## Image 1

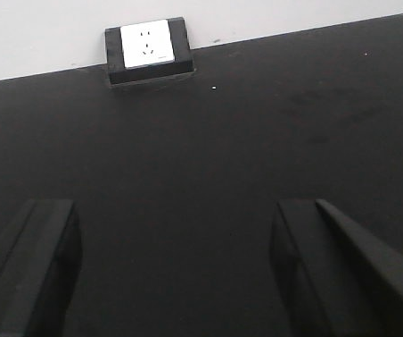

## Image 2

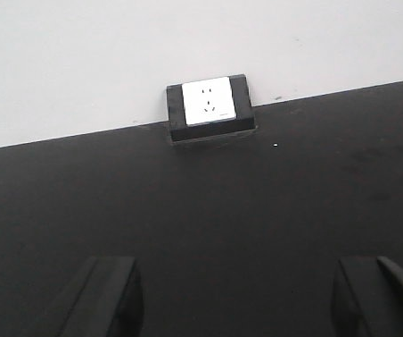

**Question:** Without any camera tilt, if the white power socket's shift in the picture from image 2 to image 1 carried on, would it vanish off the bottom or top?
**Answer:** top

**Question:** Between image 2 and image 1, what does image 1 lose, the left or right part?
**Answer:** left

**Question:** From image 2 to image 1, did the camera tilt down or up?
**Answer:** down

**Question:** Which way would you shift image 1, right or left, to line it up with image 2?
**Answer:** right

